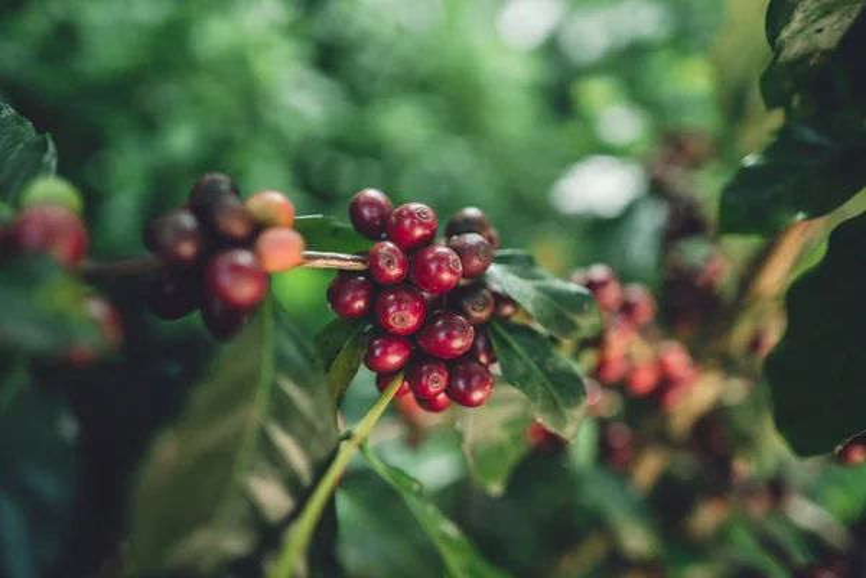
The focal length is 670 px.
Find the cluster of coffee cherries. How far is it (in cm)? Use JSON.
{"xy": [423, 299], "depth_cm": 19.5}
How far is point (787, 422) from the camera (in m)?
0.220
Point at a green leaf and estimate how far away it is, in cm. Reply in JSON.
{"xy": [540, 376], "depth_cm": 20.1}
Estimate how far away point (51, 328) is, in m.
0.129
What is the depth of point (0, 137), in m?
0.184
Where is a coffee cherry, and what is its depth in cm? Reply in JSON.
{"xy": [51, 234], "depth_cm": 13.8}
